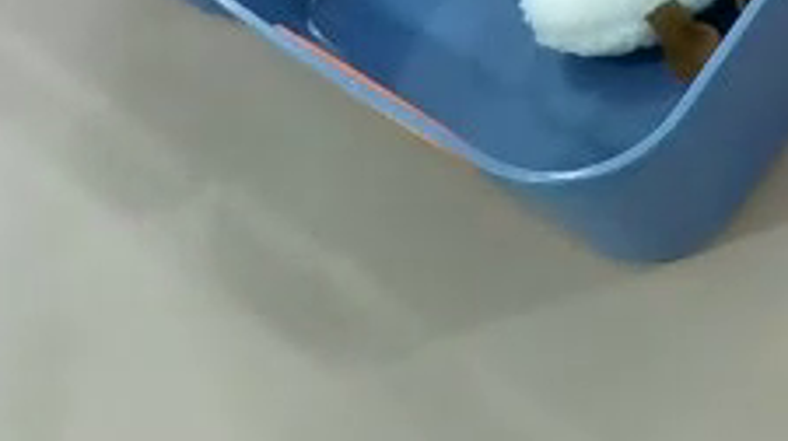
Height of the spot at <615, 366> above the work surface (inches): 0.0
